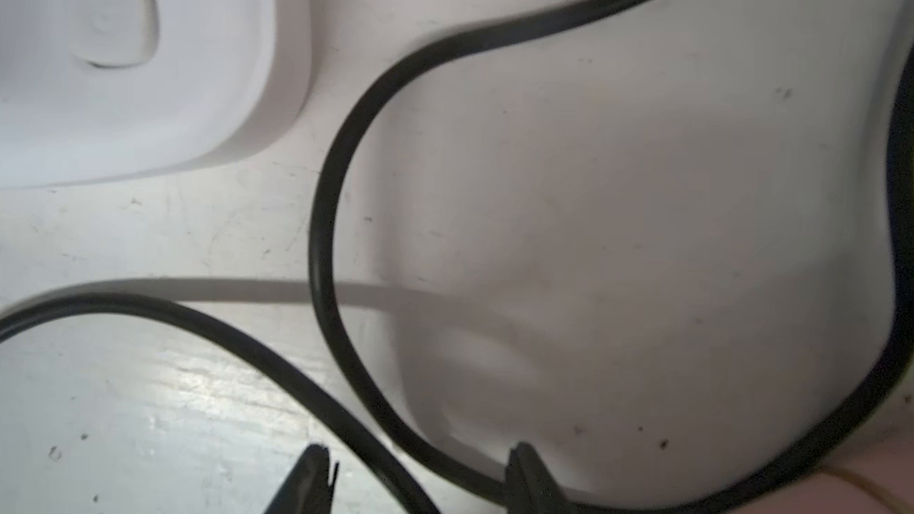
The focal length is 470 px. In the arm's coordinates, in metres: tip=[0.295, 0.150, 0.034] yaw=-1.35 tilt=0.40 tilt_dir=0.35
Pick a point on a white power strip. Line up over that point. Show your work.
White power strip: pixel (83, 37)
Going straight down, the gripper lands at: (426, 408)
Error right in the picture ≈ -0.060 m
Error up in the picture ≈ 0.078 m
Picture right, in the arm's axes = (cos(yaw), sin(yaw)) = (cos(-1.35), sin(-1.35)) = (0.219, -0.976)
Picture up, in the arm's axes = (-sin(yaw), cos(yaw)) = (0.976, 0.219)
Move = error right × picture right + error up × picture up = -0.060 × (0.219, -0.976) + 0.078 × (0.976, 0.219) = (0.063, 0.076) m
Goal = tip + move = (0.295, 0.150) + (0.063, 0.076) = (0.358, 0.226) m
Length of the move = √(0.063² + 0.076²) = 0.099 m
Lined up to begin with (within 0.02 m)? 0.099 ≥ 0.02, so no
